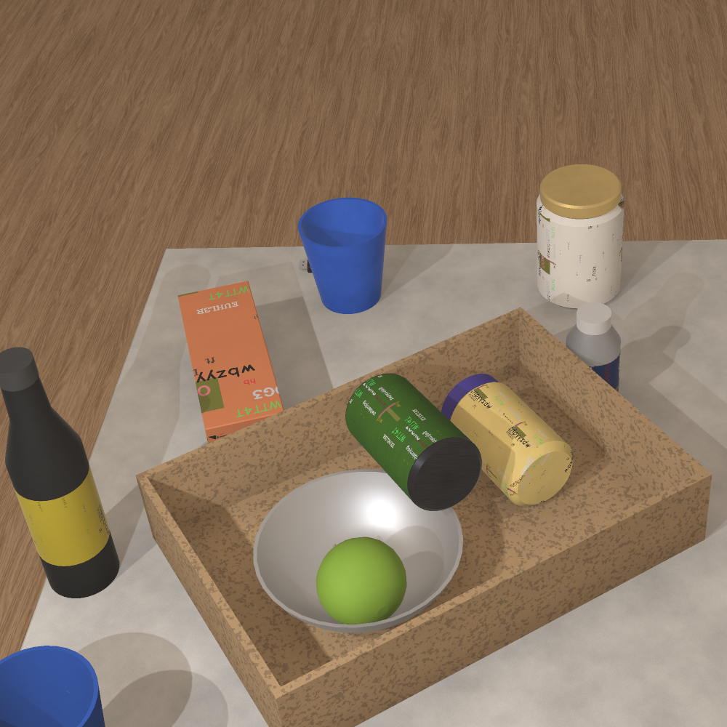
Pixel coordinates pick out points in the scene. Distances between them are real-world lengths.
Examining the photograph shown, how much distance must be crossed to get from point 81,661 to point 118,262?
1.74 meters

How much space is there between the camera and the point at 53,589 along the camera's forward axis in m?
1.10

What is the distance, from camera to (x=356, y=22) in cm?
327.2

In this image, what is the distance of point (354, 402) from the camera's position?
1100mm

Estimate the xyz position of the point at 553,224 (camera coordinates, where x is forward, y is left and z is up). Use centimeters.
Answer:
(125.9, -18.0, 13.2)

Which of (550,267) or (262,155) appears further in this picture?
(262,155)

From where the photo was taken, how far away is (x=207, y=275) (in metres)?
1.42

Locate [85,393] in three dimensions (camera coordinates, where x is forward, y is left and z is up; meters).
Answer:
(2.279, 0.478, -0.052)

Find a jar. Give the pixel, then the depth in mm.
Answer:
(579, 235), 1254 mm

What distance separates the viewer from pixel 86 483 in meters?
1.03

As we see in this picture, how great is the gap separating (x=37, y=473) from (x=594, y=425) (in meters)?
0.47

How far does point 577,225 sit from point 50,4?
262.5 centimetres

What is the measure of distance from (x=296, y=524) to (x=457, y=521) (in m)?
0.14

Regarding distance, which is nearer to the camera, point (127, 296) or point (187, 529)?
point (187, 529)

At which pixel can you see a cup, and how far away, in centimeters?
(345, 267), 129.7 centimeters

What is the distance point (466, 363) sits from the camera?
120.3cm

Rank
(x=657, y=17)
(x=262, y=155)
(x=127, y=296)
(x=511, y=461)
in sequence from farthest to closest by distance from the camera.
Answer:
(x=657, y=17)
(x=262, y=155)
(x=127, y=296)
(x=511, y=461)

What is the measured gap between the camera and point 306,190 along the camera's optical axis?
270.8 cm

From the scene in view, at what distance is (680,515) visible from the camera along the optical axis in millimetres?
1039
